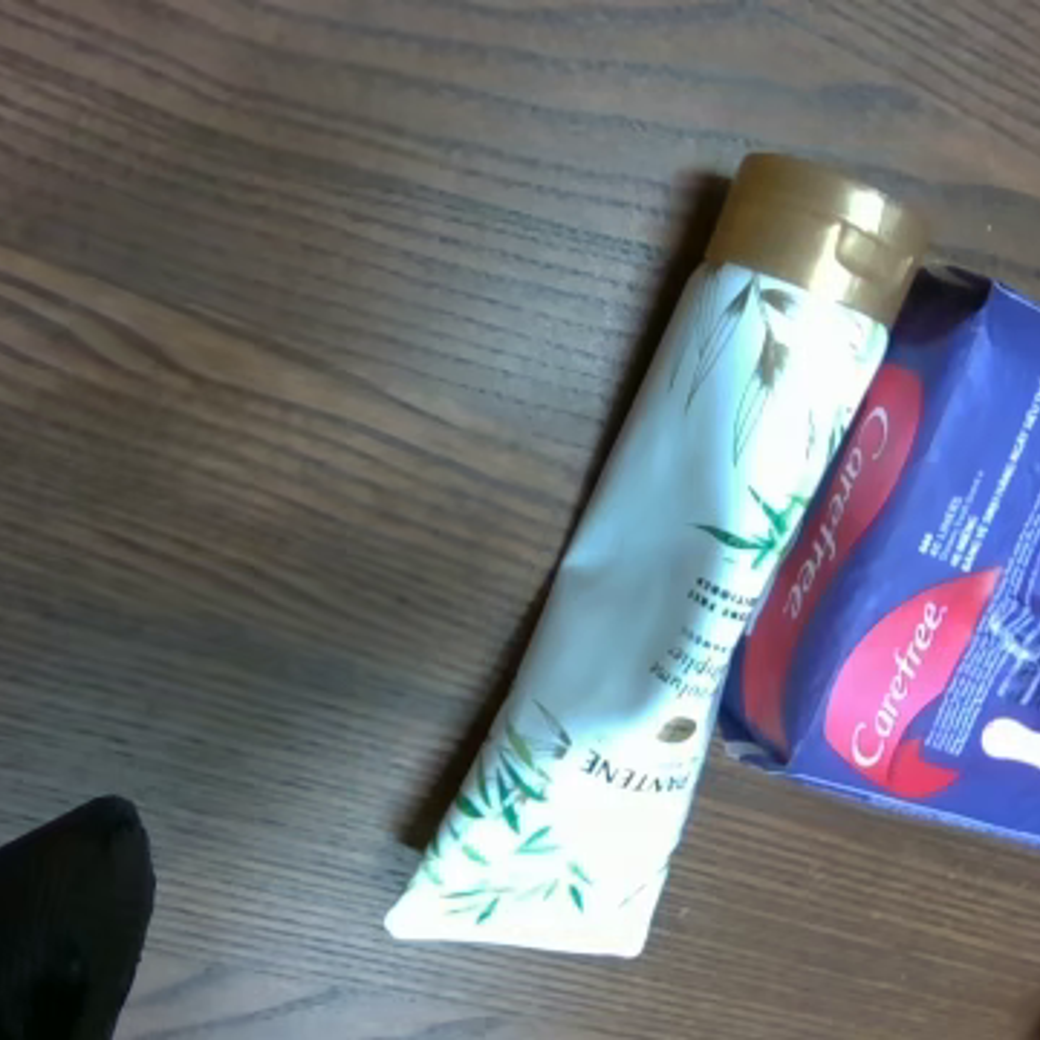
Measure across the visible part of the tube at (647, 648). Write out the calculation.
Actual size ≈ 20.5 cm
Edge pixels: (509, 942), (866, 187)
Apparent size = √((866 - 509)² + (942 - 187)²) = 835 px
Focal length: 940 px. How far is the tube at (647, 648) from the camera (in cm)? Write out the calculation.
Depth = focal length · actual size / apparent size = 940 · 20.5 / 835 = 23.1 cm
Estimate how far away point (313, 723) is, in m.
0.242
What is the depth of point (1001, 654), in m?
0.218
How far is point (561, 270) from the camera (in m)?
0.234
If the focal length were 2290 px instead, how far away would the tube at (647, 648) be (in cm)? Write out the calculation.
Depth = focal length · actual size / apparent size = 2290 · 20.5 / 835 = 56.2 cm
